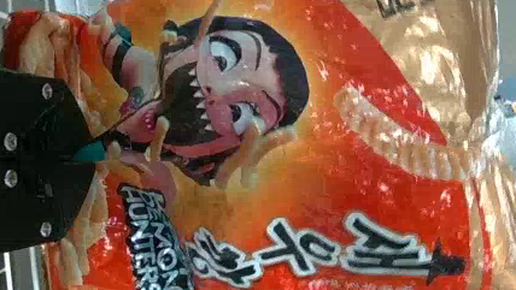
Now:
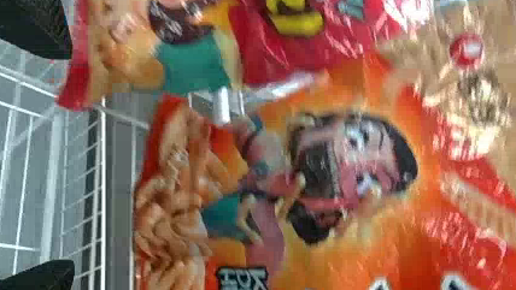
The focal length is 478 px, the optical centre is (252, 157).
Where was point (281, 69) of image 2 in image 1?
out of view
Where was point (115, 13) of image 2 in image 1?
out of view
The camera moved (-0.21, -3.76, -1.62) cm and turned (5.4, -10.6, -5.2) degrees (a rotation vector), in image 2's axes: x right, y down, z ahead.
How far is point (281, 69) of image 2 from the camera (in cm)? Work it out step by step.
In image 1: out of view, so can't triangulate
Depth by eye ~ 26.4 cm
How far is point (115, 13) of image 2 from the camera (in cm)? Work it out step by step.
In image 1: out of view, so can't triangulate
Depth by eye ~ 26.1 cm
